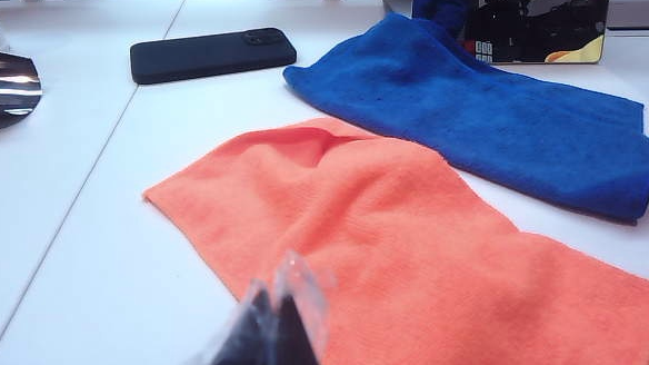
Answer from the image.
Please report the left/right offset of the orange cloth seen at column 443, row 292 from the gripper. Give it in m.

Something like 0.069 m to the right.

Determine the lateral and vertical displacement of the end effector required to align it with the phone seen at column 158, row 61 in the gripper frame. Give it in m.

It's 0.155 m to the left and 0.120 m down in the gripper's frame.

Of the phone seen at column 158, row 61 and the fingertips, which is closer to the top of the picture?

The phone seen at column 158, row 61 is nearer the top of the picture than the fingertips.

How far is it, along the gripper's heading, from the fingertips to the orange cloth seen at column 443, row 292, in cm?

Approximately 11.3 cm.

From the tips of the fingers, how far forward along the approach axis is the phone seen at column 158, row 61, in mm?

Close to 392 mm.

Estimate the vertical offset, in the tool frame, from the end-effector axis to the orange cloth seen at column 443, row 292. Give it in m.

It's 0.123 m down.

